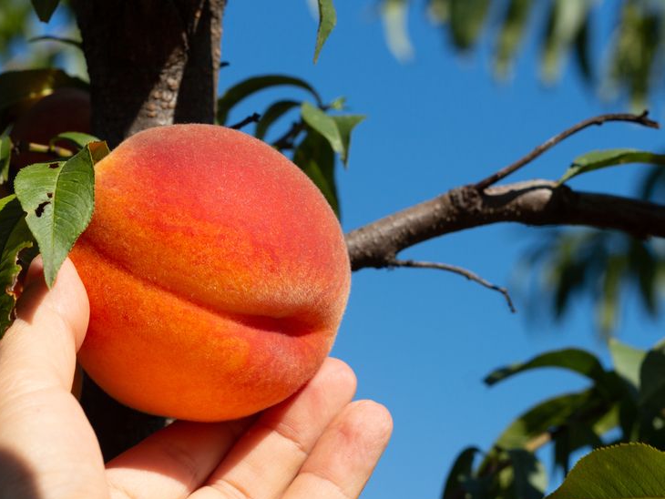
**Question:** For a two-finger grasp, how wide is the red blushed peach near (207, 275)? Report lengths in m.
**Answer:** around 0.082 m

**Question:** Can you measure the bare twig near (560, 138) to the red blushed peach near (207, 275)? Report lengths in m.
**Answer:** around 0.155 m

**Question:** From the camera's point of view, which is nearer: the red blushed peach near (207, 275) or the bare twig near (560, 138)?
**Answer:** the red blushed peach

